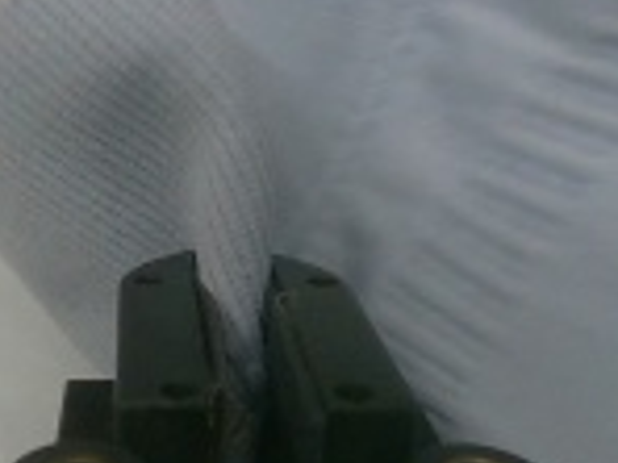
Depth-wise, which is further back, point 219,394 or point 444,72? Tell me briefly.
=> Farther: point 444,72
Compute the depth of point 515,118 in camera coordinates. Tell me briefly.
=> Roughly 11.1 centimetres.
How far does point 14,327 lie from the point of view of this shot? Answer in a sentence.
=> That's 13.4 centimetres.
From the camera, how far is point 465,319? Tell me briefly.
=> About 10.8 centimetres.
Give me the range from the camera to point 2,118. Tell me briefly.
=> Maybe 9.5 centimetres.
